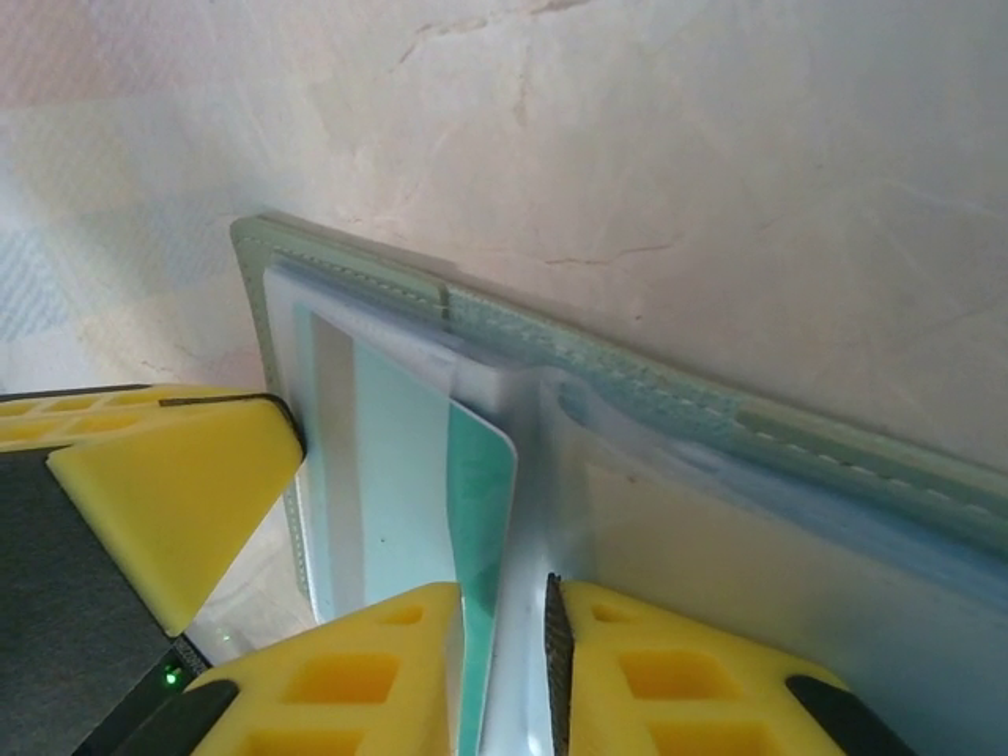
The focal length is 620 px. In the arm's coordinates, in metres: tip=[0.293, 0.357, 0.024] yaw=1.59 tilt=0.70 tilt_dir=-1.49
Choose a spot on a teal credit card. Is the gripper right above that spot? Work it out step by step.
Teal credit card: pixel (413, 465)
Spot straight below the gripper: (526, 593)
Gap right in the image ≈ -0.027 m
Gap up in the image ≈ 0.012 m
Image right, in the arm's axes = (cos(yaw), sin(yaw)) = (cos(1.59), sin(1.59)) = (-0.019, 1.000)
Image up, in the arm's axes = (-sin(yaw), cos(yaw)) = (-1.000, -0.019)
Move = gap right · image right + gap up · image up = -0.027 · (-0.019, 1.000) + 0.012 · (-1.000, -0.019) = (-0.011, -0.027) m
New position = tip + move = (0.293, 0.357) + (-0.011, -0.027) = (0.282, 0.330) m
Distance to move = √((-0.011)² + (-0.027)²) = 0.029 m
Lined up (within 0.02 m)? 0.029 ≥ 0.02, so no
